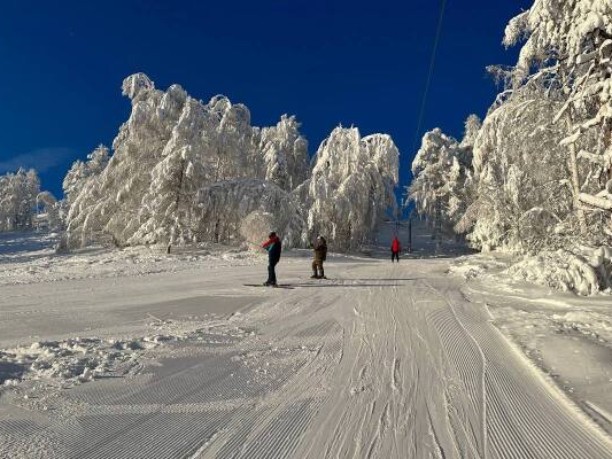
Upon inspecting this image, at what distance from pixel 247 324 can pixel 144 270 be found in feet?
32.3

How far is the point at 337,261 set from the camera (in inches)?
873

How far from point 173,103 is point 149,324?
22796 mm

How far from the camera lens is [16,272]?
625 inches

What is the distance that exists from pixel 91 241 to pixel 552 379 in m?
29.5

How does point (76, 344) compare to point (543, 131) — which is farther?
point (543, 131)

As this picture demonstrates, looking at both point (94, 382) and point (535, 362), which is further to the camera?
point (535, 362)

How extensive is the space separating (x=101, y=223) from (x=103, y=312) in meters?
20.2

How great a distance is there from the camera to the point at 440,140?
142 ft

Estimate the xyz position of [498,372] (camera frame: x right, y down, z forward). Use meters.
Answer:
(2.17, 1.61, 4.93)

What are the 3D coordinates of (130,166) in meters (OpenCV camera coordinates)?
(-10.69, -3.81, 26.73)

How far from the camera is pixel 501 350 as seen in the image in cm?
581

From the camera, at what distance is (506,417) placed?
3.77m

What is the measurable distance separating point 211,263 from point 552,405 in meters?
16.1

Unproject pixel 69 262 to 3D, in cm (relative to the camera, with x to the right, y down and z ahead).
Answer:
(-1034, 143, 1920)

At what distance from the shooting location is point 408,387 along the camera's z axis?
175 inches

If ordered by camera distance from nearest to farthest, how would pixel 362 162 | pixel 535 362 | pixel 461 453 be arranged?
pixel 461 453 < pixel 535 362 < pixel 362 162

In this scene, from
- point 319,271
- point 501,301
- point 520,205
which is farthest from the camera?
point 520,205

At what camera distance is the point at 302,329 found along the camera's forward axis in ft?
23.4

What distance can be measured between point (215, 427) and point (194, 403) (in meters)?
0.57

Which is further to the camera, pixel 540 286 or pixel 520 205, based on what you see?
pixel 520 205

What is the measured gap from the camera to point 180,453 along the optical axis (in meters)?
3.06

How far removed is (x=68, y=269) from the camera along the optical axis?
16543 millimetres
